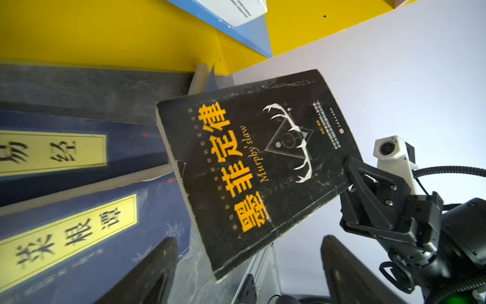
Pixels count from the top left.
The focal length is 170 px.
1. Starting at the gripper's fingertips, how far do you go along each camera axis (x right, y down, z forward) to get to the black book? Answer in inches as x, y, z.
(0.6, -2.2, 3.1)
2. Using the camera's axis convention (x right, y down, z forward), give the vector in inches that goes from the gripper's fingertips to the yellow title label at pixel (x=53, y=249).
(-5.4, 0.6, 1.1)
